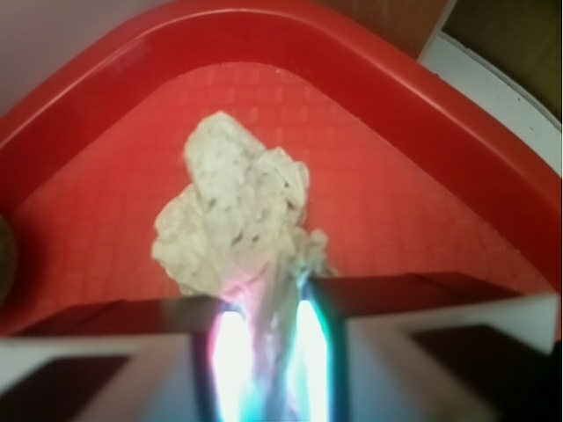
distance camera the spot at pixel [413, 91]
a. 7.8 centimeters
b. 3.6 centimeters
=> a.
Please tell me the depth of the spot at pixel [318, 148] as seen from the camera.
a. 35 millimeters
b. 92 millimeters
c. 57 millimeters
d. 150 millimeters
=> b.
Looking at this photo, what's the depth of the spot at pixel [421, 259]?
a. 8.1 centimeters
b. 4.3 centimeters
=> a.
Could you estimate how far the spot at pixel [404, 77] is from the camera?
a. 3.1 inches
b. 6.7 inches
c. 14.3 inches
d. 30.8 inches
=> a.
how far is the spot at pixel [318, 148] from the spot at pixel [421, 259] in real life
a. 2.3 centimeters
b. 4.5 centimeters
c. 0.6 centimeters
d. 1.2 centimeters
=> b.
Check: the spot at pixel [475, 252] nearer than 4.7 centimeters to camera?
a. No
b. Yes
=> a.
